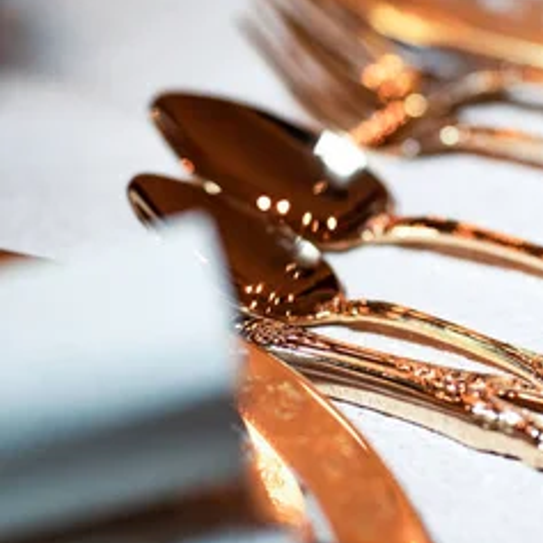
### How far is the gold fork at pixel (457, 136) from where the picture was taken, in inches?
around 23.3 inches

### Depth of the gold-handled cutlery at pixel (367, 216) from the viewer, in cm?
around 55.2 centimetres

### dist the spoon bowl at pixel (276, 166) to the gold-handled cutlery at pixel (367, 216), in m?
around 0.028 metres

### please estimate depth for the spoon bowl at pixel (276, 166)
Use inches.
around 22.1 inches

